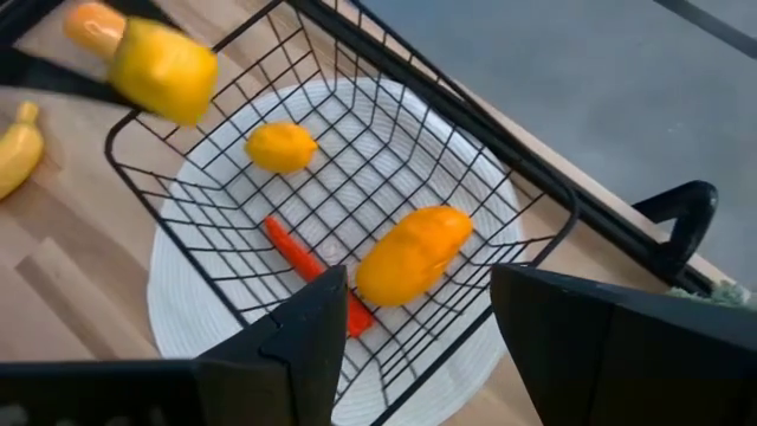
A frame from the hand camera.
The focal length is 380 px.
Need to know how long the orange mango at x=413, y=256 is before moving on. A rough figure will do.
114 mm.
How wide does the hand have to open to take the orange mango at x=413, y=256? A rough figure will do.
60 mm.
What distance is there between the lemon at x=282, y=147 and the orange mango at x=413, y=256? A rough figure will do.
160 mm.
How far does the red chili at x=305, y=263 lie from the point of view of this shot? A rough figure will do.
359 mm.
